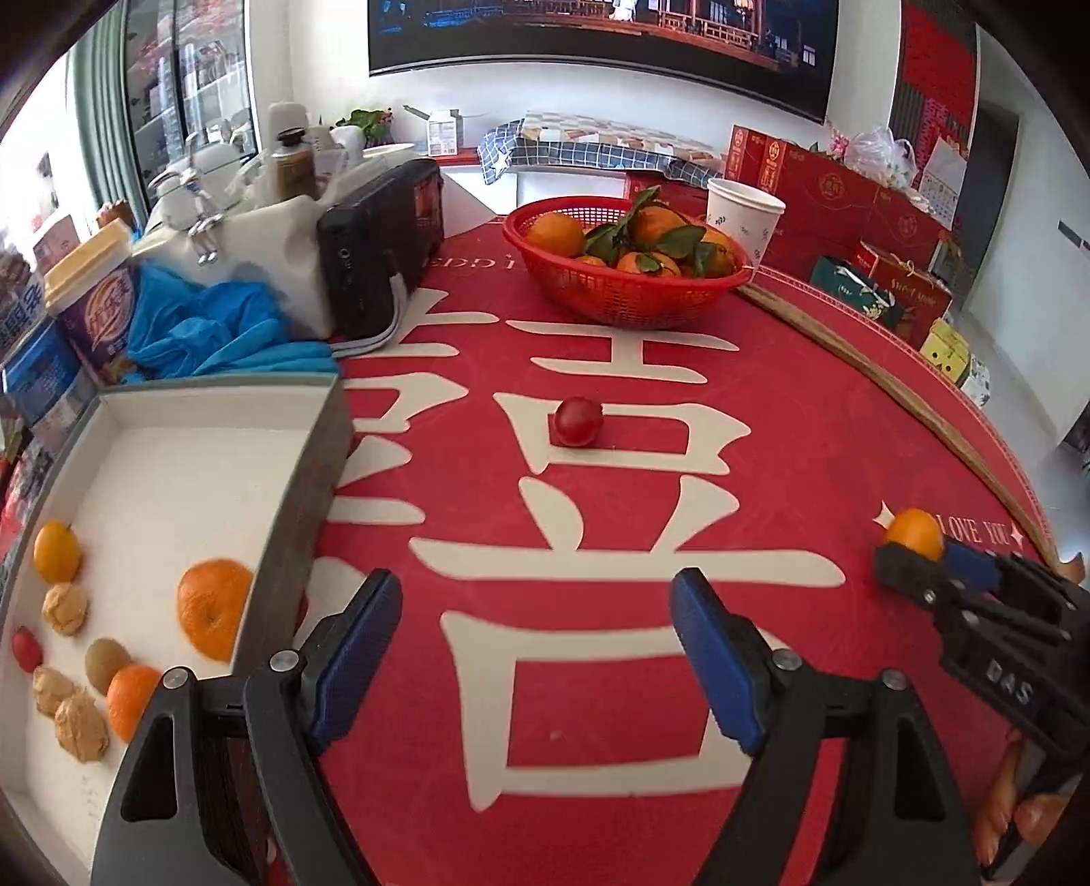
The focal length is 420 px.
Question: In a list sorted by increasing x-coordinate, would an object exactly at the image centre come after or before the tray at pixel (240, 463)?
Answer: After

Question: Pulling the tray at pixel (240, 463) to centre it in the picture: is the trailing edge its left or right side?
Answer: Left

